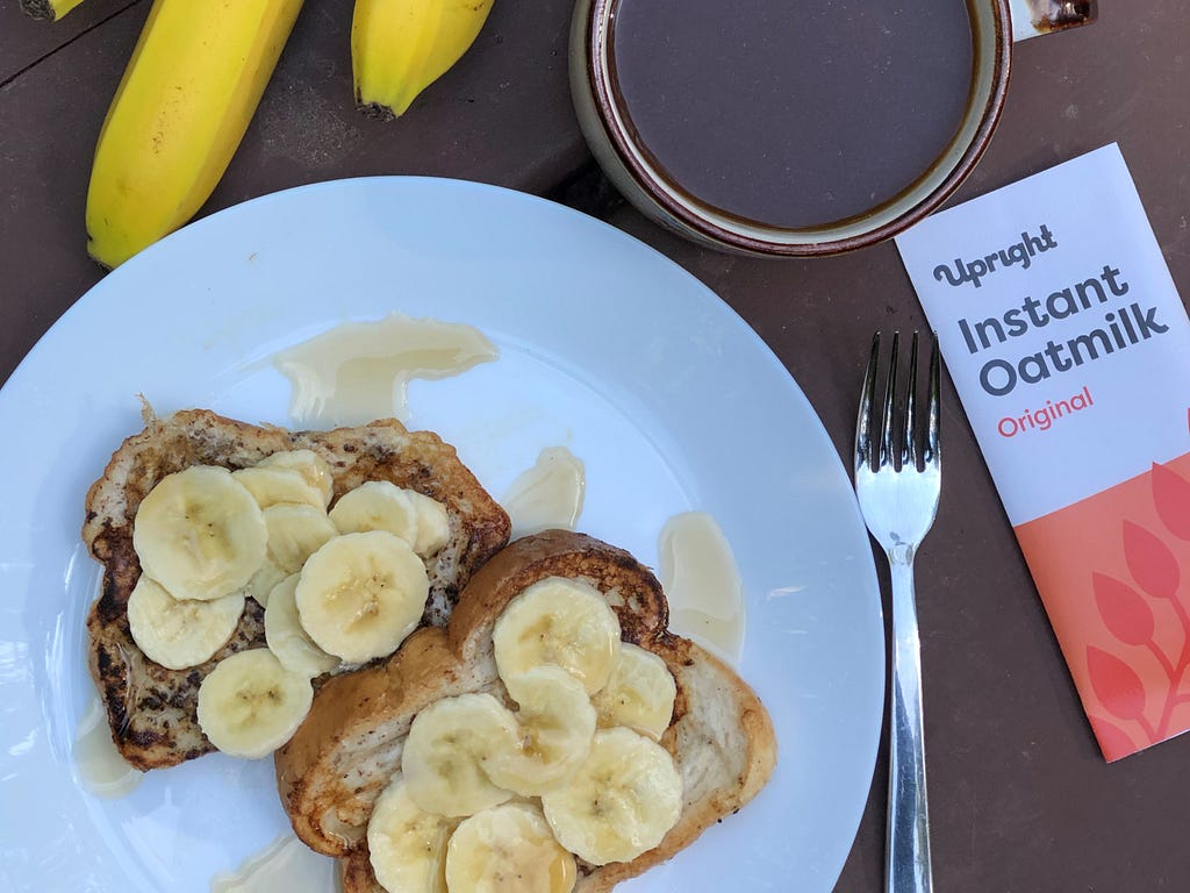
Operator: Measure the width of the banana slice at (616,799) from the image.
(1) 12 centimeters
(2) 4 centimeters
(3) 7 centimeters
Robot: 2
Operator: How far back from the lens is the banana slice at (616,799)?
(1) 96 centimeters
(2) 22 centimeters
(3) 59 centimeters
(4) 36 centimeters
Robot: 4
Operator: Sanity check: how long is the french toast slice at (236,445) really?
(1) 17 centimeters
(2) 11 centimeters
Robot: 2
Operator: Okay, and how long is the fork tine at (910,413)?
(1) 2 centimeters
(2) 13 centimeters
(3) 4 centimeters
(4) 7 centimeters
Robot: 3
Operator: How distant is the banana slice at (616,799) from the syrup puddle on plate at (374,368)?
(1) 14 centimeters
(2) 23 centimeters
Robot: 1
